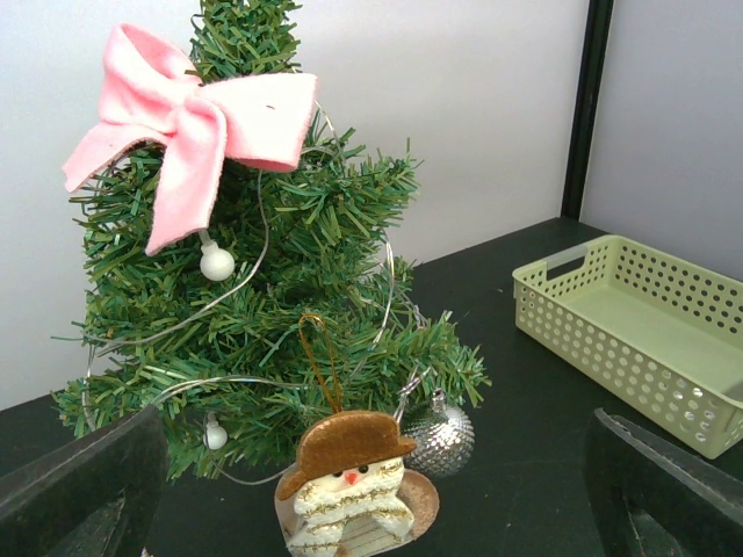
Q1. From the camera's view, which way would the pink bow have to be slid to move it away from the gripper, left or right? Return JSON.
A1. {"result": "left"}

Q2. Working up from the photo's lower edge, would the pink bow be met later than the tree? Return JSON.
A2. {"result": "yes"}

Q3. If your eyes travel up the frame, which of the pink bow or the tree is the final one they meet? Return JSON.
A3. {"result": "the pink bow"}

Q4. Is the gripper's left side, from the camera's view, the side facing the pink bow? Return JSON.
A4. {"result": "yes"}

